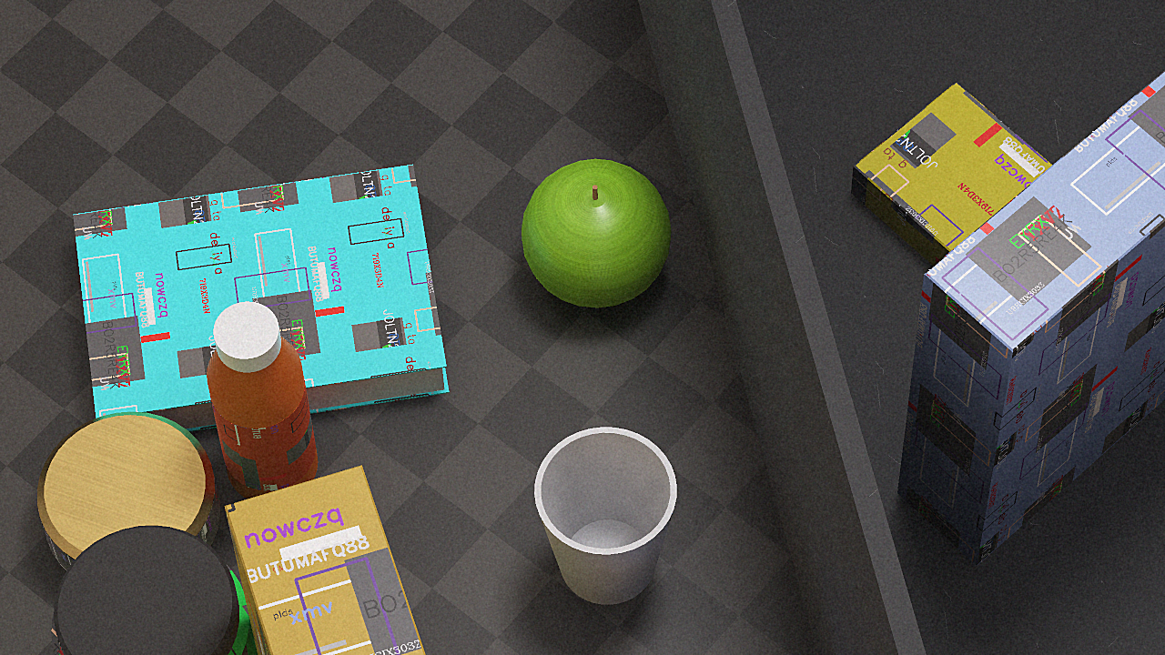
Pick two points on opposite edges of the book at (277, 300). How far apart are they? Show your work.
True size: about 17.1 cm
Opposite edges: (86, 329), (431, 278)
Apparent size = sqrt((431 - 86)^2 + (329 - 278)^2) = 349 px
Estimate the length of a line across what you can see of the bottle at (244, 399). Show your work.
True size: about 4.4 cm
Opposite edges: (212, 407), (305, 387)
Apparent size = sqrt((305 - 212)^2 + (407 - 387)^2) = 95 px
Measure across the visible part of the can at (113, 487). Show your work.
True size: about 8.4 cm
Opposite edges: (37, 501), (212, 470)
Apparent size = sqrt((212 - 37)^2 + (501 - 470)^2) = 178 px
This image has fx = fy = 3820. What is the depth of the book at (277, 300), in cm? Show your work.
Distance = focal length * true size / apparent size = 3820 * 17.1 / 349 = 187.2 cm
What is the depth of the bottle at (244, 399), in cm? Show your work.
Distance = focal length * true size / apparent size = 3820 * 4.4 / 95 = 176.9 cm
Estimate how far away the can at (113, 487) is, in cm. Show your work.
Distance = focal length * true size / apparent size = 3820 * 8.4 / 178 = 180.3 cm
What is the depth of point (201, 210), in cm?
190.4
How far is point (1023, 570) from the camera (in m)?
1.83
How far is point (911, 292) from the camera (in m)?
1.90
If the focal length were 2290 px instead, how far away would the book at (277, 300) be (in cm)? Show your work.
Distance = focal length * true size / apparent size = 2290 * 17.1 / 349 = 112.2 cm
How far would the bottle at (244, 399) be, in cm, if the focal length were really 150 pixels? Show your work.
Distance = focal length * true size / apparent size = 150 * 4.4 / 95 = 6.9 cm
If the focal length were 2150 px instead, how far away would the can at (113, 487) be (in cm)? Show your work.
Distance = focal length * true size / apparent size = 2150 * 8.4 / 178 = 101.5 cm
